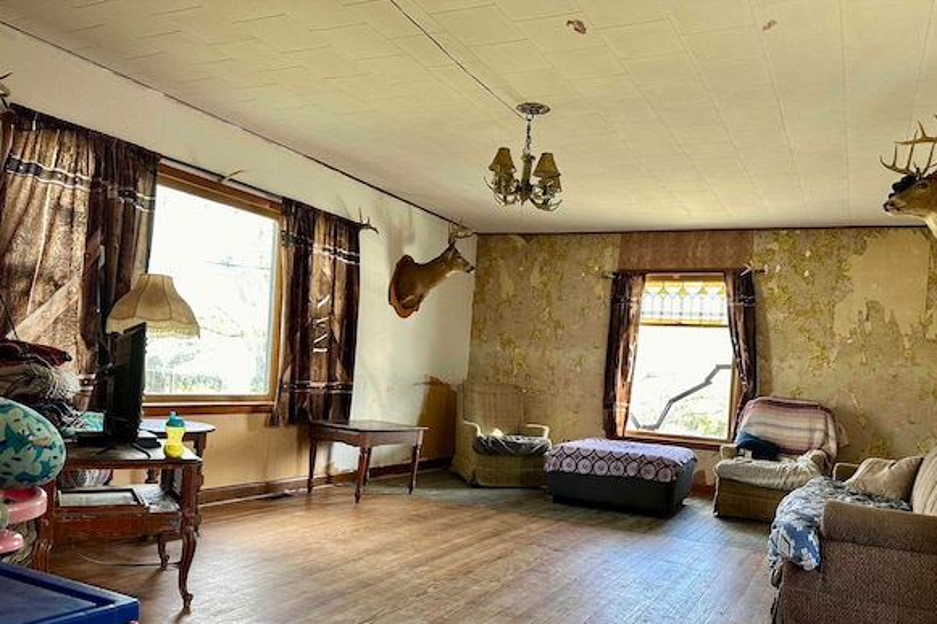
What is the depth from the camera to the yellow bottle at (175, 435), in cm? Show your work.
Edges: (175, 411), (172, 458)
Actual size across the view ≈ 19.7 cm
Apparent size = √((175 − 172)² + (458 − 411)²) = 47 px
Focal length ≈ 760 px
Distance = focal length × actual size / apparent size = 760 × 19.7 / 47 = 318.6 cm
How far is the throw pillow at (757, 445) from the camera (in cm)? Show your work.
Edges: (735, 438), (778, 456)
Actual size across the view ≈ 40.1 cm
Apparent size = √((778 − 735)² + (456 − 438)²) = 47 px
Distance = focal length × actual size / apparent size = 760 × 40.1 / 47 = 648.4 cm
